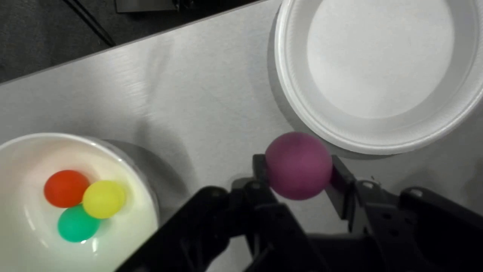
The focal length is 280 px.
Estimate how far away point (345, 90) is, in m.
0.310
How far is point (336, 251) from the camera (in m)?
0.089
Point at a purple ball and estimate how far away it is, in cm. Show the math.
Position in the image: (298, 166)
Edge pixels: (296, 132), (302, 200)
Size in the image = √((302 − 296)² + (200 − 132)²) = 68 px
Actual size ≈ 3.9 cm
Distance = focal length × actual size ÷ size in the image = 280 × 3.9 ÷ 68 = 16.1 cm
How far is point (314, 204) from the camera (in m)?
0.338
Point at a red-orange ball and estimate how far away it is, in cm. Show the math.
Position in the image: (67, 188)
Edge pixels: (56, 206), (74, 170)
Size in the image = √((74 − 56)² + (206 − 170)²) = 40 px
Actual size ≈ 4.0 cm
Distance = focal length × actual size ÷ size in the image = 280 × 4.0 ÷ 40 = 28.0 cm
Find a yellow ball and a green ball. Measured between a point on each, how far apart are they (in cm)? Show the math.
Yellow ball: pixel (103, 198), depth ≈ 28.9 cm
Green ball: pixel (78, 224), depth ≈ 29.3 cm
Difference in the image plane ≈ 3.9 cm
Depth difference = 29.3 − 28.9 = 0.4 cm
Straight-line distance = √(difference in the image plane² + depth difference²) = √(3.9² + 0.4²) = 3.9 cm
